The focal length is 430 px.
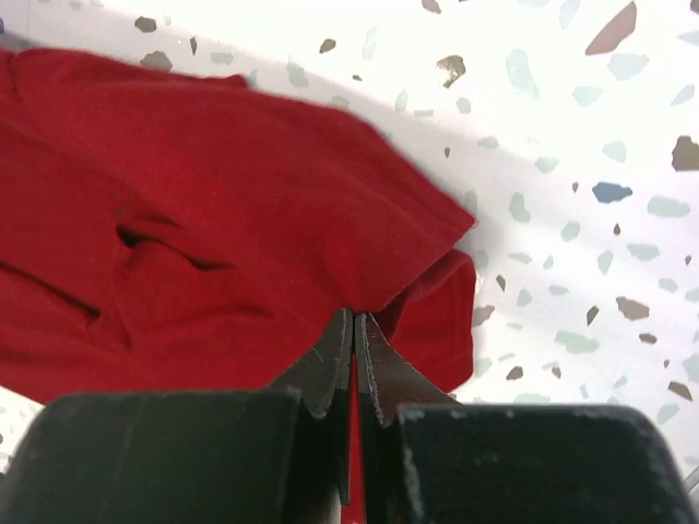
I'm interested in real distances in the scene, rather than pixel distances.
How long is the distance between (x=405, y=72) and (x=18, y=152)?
254mm

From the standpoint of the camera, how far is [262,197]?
0.646ft

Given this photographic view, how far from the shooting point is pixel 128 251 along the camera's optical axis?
0.29m

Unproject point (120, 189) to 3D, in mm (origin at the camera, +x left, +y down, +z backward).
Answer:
(160, -54, -287)

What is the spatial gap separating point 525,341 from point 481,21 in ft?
0.61

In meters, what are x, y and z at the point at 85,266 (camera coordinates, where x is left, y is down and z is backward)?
(0.202, -0.001, -0.315)

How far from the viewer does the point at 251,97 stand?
231 mm

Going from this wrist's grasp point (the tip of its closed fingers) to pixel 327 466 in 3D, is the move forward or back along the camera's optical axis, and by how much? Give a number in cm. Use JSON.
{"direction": "back", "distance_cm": 9.5}

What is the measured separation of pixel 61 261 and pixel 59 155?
0.277ft

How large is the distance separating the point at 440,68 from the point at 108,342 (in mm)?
301

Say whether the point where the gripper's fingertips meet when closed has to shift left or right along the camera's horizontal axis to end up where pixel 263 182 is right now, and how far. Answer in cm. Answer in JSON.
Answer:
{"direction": "left", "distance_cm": 4.3}

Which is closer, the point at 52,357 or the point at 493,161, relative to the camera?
the point at 493,161

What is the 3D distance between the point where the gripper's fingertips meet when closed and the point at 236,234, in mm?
79

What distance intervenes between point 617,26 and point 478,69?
0.07m

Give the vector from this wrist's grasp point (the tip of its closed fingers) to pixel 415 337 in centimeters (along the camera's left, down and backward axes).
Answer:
(-3.6, 2.4, -11.1)

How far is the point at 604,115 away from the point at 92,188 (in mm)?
318

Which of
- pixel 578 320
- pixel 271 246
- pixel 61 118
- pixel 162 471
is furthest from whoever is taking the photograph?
pixel 578 320

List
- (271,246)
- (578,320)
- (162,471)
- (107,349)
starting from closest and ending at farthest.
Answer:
(162,471), (271,246), (578,320), (107,349)

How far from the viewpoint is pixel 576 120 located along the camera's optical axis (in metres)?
0.22

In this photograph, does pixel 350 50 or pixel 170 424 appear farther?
pixel 350 50

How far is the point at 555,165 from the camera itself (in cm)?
23.4

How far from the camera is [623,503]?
29 millimetres

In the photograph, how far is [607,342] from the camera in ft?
0.86

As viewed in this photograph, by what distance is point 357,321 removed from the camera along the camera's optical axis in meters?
0.13

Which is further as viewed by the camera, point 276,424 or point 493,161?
point 493,161

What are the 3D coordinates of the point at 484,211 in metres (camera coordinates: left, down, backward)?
(-0.073, -0.034, -0.250)

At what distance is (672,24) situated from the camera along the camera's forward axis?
20.2 cm
